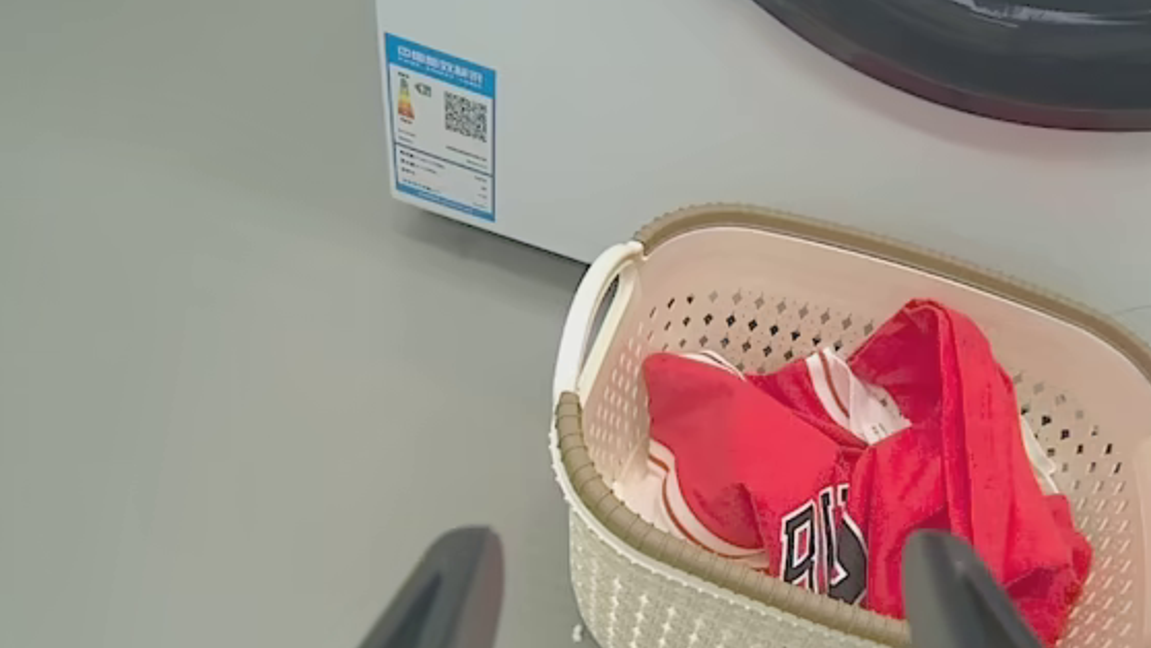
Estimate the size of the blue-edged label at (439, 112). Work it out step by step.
Real size ≈ 9.6 cm
Endpoints: (439, 49), (441, 206)
Size in pixels = √((441 − 439)² + (206 − 49)²) = 157 px
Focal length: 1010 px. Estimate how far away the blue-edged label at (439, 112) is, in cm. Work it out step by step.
Distance = focal length × real size ÷ size in pixels = 1010 × 9.6 ÷ 157 = 61.8 cm
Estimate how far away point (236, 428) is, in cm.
50.4
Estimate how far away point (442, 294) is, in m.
0.595
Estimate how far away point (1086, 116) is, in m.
0.454
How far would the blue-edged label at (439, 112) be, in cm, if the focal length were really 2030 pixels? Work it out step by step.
Distance = focal length × real size ÷ size in pixels = 2030 × 9.6 ÷ 157 = 124.1 cm
